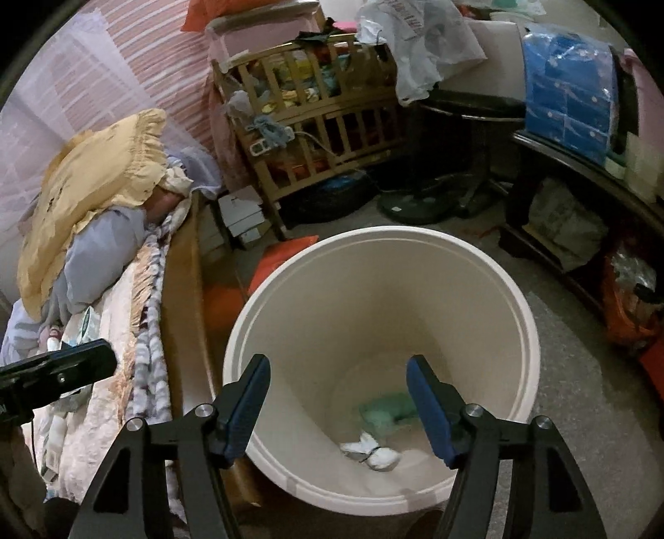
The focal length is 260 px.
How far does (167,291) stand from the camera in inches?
12.47

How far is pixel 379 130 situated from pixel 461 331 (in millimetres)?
1025

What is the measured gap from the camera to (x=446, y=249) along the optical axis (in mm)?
241

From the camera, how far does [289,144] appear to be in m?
0.863

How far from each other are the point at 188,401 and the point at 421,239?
0.278 m

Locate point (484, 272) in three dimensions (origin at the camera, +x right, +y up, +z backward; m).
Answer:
(0.141, 0.020, -0.211)

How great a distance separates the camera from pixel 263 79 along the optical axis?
2.149 feet

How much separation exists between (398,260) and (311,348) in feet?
0.508

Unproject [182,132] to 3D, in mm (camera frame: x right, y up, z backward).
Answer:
(-558, 595, -682)

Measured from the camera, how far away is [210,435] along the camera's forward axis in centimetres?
6.4

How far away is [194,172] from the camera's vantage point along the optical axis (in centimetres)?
62.5

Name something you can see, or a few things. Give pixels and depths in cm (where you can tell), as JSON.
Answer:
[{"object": "yellow pillow", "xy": [86, 195]}, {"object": "cream bucket", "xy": [489, 299], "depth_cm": 21.0}, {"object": "wooden crib", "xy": [315, 125], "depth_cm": 85.1}]

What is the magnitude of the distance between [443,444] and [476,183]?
117.2 centimetres

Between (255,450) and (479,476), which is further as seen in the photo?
(255,450)

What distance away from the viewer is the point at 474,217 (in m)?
0.935

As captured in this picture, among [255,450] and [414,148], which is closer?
[255,450]

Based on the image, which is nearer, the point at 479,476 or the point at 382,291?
the point at 479,476

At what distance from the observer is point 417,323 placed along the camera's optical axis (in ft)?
1.156
